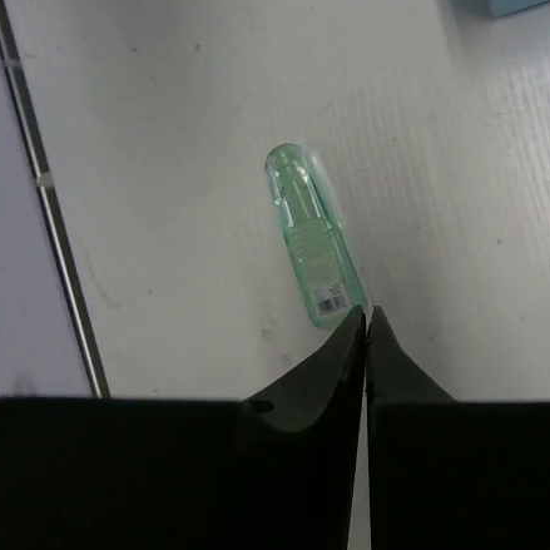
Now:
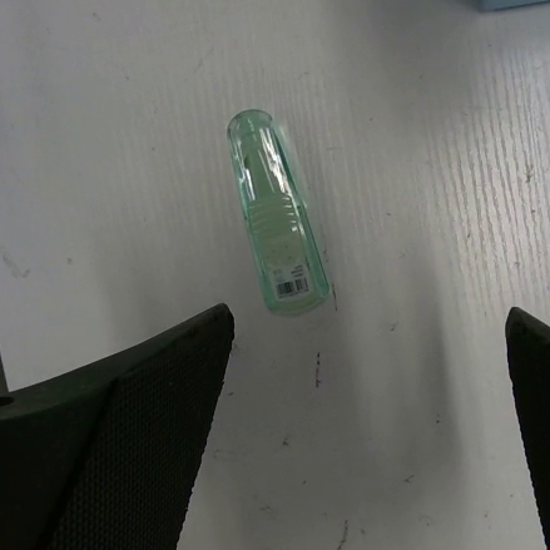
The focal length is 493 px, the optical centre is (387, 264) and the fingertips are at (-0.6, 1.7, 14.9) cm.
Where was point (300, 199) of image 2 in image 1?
[334, 221]
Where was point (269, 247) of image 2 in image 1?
[308, 268]
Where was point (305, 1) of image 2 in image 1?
[324, 38]
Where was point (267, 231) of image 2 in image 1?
[305, 253]
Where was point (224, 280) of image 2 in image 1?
[276, 299]
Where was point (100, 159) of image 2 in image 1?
[166, 203]
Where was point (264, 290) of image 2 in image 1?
[308, 307]
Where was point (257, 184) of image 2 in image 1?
[294, 211]
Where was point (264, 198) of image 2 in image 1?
[301, 223]
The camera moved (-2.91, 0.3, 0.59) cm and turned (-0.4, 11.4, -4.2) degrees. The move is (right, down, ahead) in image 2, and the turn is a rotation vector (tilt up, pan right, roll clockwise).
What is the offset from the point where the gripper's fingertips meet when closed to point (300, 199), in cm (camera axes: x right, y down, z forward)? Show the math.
Same point in image 1: (334, 221)
Lens distortion: small
Corrected for the turn = (334, 221) rotated by (0.4, -11.4, 4.2) degrees = (235, 208)
Disparity in x = 235 - 300 = -65 px
Pixels from centre = 235 - 387 = -152 px
Depth = (focal length * move right - pixels from centre * move ahead) / disparity = (493 * (-2.91) - (-152) * 0.59) / (-65) = (-1434.63 - (-89.68)) / (-65) = -1344.95 / (-65) = 20.7 cm
Right of the camera = (x - centre x) * depth / focal length = (300 - 387) * 20.7 / 493 = -3.7 cm
Down from the camera = (y - centre y) * depth / focal length = (199 - 264) * 20.7 / 493 = -2.7 cm
Offset = (right, down, depth) - fingertips = (-3.7, -2.7, 20.7) - (-0.6, 1.7, 14.9) = (-3.1, -4.4, 5.8) cm
Would the fingertips close on that exact spot? no
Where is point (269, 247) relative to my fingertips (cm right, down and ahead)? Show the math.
Same point in image 1: (308, 268)
Lens distortion: small
Corrected for the turn = (308, 268) rotated by (0.4, -11.4, 4.2) degrees = (203, 255)
Disparity in x = 203 - 269 = -66 px
Pixels from centre = 203 - 387 = -184 px
Depth = (focal length * move right - pixels from centre * move ahead) / disparity = (493 * (-2.91) - (-184) * 0.59) / (-66) = (-1434.63 - (-108.56)) / (-66) = -1326.07 / (-66) = 20.1 cm
Right of the camera = (x - centre x) * depth / focal length = (269 - 387) * 20.1 / 493 = -4.8 cm
Down from the camera = (y - centre y) * depth / focal length = (247 - 264) * 20.1 / 493 = -0.7 cm
Offset = (right, down, depth) - fingertips = (-4.8, -0.7, 20.1) - (-0.6, 1.7, 14.9) = (-4.2, -2.4, 5.2) cm
Would the fingertips close on that exact spot? no
